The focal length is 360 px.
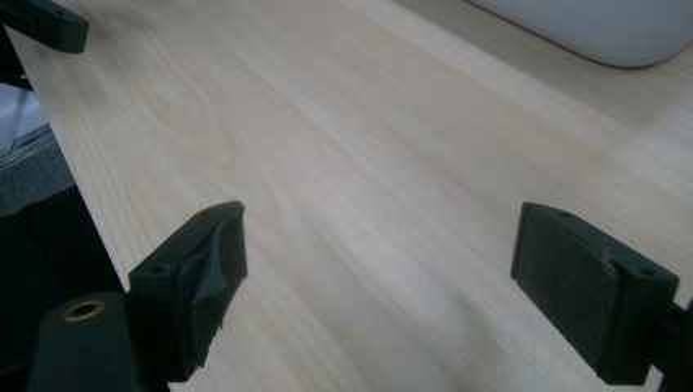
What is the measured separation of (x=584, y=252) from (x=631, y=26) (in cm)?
14.9

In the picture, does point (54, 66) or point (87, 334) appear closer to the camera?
point (87, 334)

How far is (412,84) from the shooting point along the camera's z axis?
0.627ft

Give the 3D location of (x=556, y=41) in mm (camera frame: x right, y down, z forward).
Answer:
(116, -85, 194)

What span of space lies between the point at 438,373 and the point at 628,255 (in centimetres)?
7.2

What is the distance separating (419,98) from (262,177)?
90 mm

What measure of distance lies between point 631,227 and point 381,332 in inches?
4.18

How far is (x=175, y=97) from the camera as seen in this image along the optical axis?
0.20 metres

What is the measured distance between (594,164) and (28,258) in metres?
0.36

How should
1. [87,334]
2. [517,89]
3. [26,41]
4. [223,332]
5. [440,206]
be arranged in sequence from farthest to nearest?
[26,41], [517,89], [440,206], [223,332], [87,334]

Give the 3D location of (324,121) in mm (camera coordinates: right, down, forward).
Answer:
(-11, -38, 182)

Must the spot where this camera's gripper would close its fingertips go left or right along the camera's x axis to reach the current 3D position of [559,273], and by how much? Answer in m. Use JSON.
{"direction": "right", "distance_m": 0.038}

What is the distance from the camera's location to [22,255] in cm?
25.5

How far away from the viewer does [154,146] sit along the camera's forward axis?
0.18m

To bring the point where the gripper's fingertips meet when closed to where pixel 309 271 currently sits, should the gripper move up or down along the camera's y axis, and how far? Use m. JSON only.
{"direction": "down", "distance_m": 0.023}

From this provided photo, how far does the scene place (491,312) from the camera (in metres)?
0.13

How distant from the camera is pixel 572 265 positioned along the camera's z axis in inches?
2.92

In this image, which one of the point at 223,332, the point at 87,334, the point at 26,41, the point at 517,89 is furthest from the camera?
the point at 26,41

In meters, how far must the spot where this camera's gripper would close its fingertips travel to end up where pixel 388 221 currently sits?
0.04

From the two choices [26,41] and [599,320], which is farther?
[26,41]

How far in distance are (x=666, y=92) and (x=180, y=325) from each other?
22.8cm

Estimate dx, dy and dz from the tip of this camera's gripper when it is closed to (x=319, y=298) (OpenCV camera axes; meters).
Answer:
(-0.019, 0.032, 0.021)

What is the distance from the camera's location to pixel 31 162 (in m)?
1.04

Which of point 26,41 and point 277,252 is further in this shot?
point 26,41

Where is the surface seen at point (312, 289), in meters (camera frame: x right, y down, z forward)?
(-0.013, 0.036, 0.136)

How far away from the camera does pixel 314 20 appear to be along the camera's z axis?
0.759 ft

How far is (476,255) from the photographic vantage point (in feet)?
0.45
